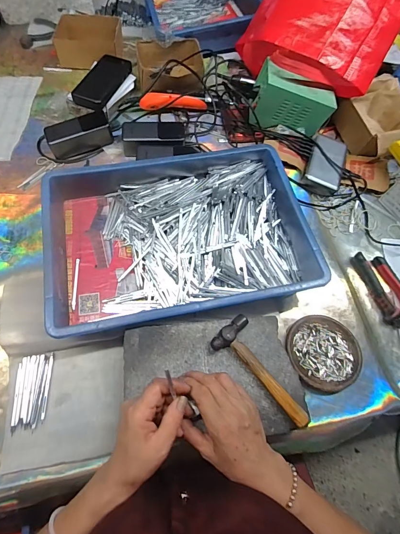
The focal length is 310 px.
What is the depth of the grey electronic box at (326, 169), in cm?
67.0
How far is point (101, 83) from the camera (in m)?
0.686
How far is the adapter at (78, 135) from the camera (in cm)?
65.7
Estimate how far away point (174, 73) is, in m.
0.690
